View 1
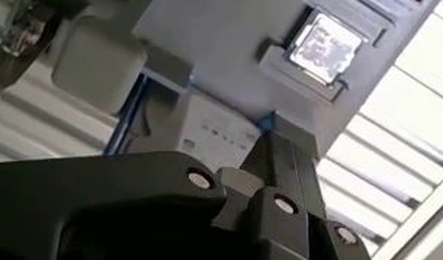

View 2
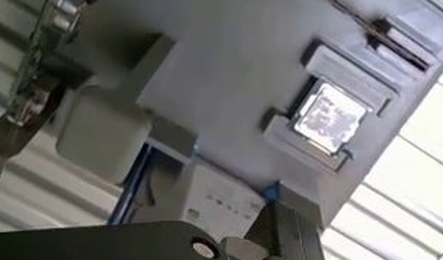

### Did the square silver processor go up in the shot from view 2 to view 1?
yes

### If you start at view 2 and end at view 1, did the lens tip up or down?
down

